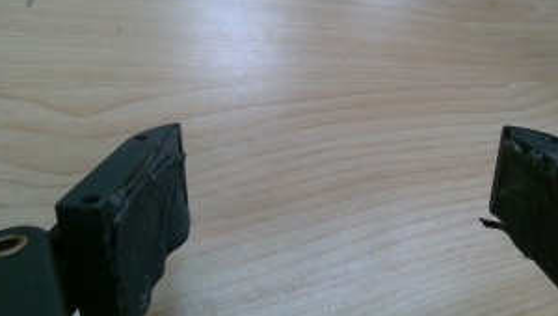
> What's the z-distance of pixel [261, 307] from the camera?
11.3 centimetres
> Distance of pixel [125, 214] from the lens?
6.8 centimetres
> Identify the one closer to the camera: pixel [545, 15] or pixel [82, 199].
pixel [82, 199]
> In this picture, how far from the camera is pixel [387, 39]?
22.1 centimetres
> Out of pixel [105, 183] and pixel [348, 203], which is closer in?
pixel [105, 183]
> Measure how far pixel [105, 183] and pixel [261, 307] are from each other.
6.2 centimetres
